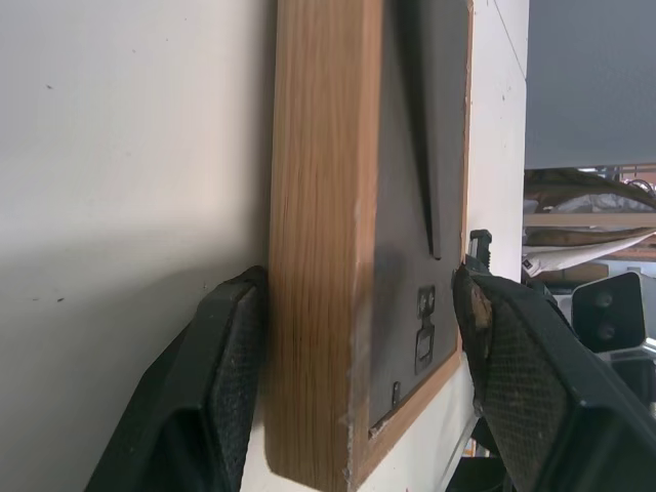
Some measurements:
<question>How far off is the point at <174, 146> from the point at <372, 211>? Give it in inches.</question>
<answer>1.7 in.</answer>
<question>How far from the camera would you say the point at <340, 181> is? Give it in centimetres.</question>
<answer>8.5 cm.</answer>
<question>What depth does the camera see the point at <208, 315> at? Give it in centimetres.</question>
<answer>7.5 cm.</answer>
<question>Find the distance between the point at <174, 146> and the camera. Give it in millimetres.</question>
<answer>80 mm.</answer>
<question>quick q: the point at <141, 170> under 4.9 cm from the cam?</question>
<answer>No.</answer>
